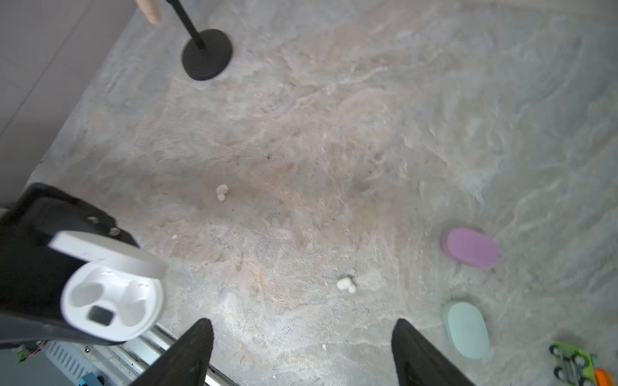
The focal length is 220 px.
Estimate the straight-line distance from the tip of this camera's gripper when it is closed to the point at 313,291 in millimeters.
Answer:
244

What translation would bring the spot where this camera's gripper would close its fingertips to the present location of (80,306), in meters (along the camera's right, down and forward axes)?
(-0.144, 0.011, 0.046)

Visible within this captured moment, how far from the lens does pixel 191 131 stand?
0.444 meters

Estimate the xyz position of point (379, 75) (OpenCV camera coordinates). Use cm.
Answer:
(14.7, -22.1, 39.5)

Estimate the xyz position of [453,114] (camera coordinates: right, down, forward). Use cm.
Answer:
(25.2, -13.9, 35.4)

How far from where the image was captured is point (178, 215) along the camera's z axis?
0.401 meters

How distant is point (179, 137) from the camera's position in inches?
17.55

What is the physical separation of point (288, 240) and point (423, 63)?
0.377 metres

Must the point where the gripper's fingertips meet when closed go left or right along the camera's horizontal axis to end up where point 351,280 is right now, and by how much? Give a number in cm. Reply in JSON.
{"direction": "right", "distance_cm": 7.6}

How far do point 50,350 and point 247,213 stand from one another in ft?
1.358

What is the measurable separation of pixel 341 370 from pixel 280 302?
11.8 centimetres

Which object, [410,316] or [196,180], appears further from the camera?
[196,180]

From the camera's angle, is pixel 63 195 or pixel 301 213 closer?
pixel 63 195

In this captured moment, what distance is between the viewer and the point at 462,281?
0.298 meters

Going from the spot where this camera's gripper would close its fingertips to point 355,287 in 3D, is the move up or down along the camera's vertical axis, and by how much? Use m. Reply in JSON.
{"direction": "down", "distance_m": 0.061}

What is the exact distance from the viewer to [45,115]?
0.537 meters

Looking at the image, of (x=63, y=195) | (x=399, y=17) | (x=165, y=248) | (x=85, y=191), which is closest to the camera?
(x=63, y=195)

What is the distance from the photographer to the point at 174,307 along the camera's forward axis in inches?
14.22

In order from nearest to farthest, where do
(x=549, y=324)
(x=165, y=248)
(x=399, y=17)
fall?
(x=549, y=324), (x=165, y=248), (x=399, y=17)

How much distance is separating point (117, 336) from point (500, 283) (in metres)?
0.419

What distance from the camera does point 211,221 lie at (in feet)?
1.268

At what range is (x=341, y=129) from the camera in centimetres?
38.3

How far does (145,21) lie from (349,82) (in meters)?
0.564

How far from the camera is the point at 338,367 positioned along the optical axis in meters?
0.298

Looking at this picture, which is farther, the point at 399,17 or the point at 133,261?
the point at 399,17

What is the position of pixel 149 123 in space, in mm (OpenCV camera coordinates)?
(-326, -166, 470)

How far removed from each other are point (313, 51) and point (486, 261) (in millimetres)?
443
